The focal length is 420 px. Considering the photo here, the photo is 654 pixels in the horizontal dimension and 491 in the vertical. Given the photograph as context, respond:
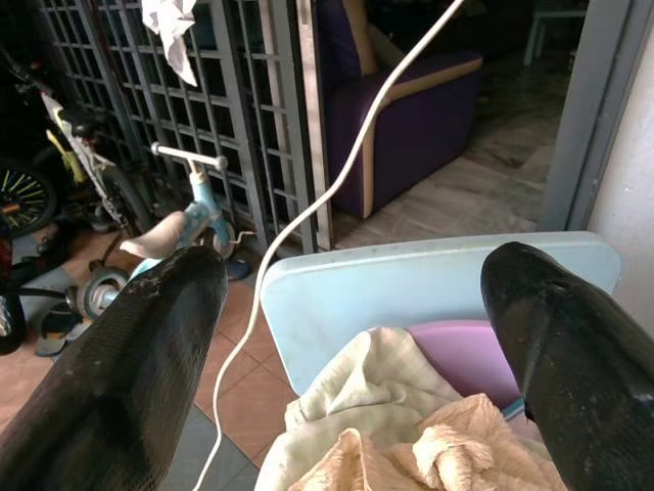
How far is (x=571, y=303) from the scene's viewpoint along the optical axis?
2.76 inches

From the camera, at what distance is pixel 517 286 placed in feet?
0.28

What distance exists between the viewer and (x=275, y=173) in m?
1.21

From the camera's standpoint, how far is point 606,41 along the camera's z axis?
570mm

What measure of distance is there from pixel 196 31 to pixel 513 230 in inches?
44.12

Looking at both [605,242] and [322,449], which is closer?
[322,449]

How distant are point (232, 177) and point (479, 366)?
110.0 cm

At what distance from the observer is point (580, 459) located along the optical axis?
0.219 feet

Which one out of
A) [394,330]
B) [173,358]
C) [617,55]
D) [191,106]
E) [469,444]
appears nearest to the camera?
[173,358]

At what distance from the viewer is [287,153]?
3.758ft

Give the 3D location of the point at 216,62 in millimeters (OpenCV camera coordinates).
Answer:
(-312, -501, 1134)

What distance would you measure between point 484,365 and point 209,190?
1037mm

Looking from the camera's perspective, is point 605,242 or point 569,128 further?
point 569,128

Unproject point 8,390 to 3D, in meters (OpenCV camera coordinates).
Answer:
(-0.807, 0.367, 1.033)

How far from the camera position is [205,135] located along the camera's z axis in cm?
129.7

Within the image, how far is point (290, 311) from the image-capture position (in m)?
0.42

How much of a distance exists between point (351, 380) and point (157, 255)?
3.005ft

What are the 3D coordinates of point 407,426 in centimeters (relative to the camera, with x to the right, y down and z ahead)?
(6.3, 14.7, 33.4)

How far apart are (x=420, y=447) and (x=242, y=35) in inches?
41.33

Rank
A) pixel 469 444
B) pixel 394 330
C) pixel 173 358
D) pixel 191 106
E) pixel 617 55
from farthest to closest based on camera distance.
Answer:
pixel 191 106
pixel 617 55
pixel 394 330
pixel 469 444
pixel 173 358

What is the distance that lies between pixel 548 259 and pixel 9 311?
139.4 cm

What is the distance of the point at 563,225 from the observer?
73.3cm

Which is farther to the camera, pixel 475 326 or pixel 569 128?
pixel 569 128
